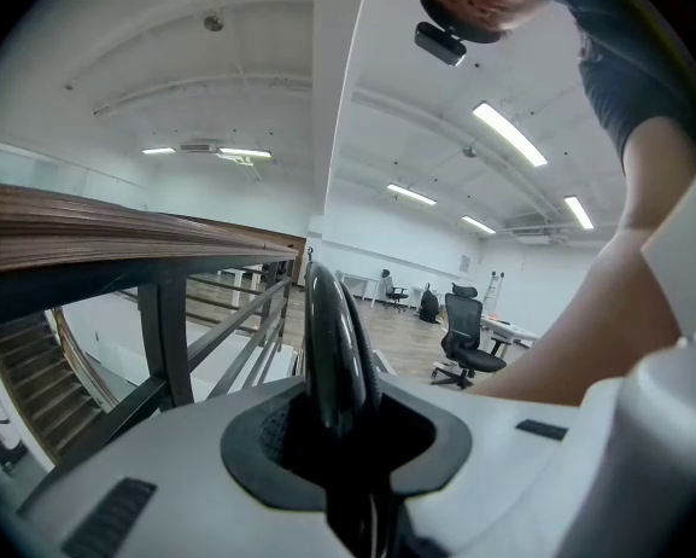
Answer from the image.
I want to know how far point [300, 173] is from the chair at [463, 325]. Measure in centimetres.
507
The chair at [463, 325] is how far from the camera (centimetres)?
179
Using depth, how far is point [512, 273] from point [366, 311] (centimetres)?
483
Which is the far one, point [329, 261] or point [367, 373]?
point [329, 261]
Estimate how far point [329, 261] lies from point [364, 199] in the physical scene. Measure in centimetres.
206
